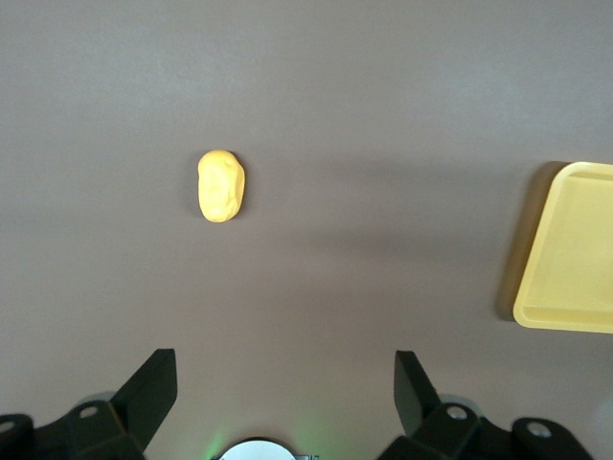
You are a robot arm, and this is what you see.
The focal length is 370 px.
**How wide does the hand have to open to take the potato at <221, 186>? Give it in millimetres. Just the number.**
59

